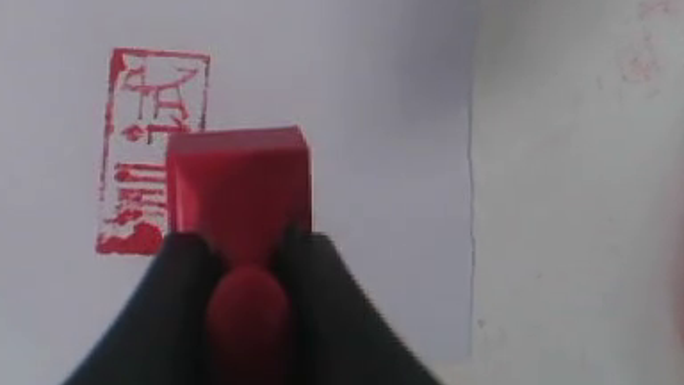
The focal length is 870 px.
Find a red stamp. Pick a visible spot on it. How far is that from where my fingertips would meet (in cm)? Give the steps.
Where the fingertips would meet: at (244, 297), depth ~ 12.0 cm
Red stamp: at (157, 86), depth ~ 17.4 cm
Ahead = object depth - fingertip depth = 17.4 - 12.0 = 5.4 cm
Right of the fingertips ~ -1.6 cm
Down from the fingertips ~ -2.7 cm
Distance = sqrt(ahead**2 + right**2 + down**2) = sqrt(5.4**2 + (-1.6)**2 + (-2.7)**2) = 6.2 cm
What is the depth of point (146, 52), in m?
0.173
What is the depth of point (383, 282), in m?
0.187
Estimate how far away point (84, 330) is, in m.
0.172
